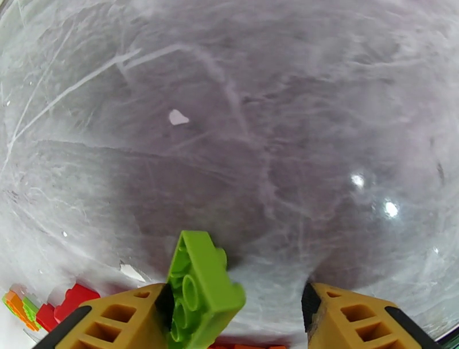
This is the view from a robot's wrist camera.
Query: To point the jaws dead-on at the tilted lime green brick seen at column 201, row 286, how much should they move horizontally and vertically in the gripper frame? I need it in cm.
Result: You'd go 1.2 centimetres left and 2.6 centimetres up.
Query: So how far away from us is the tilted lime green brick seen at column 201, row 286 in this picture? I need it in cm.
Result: That's 6.5 centimetres.
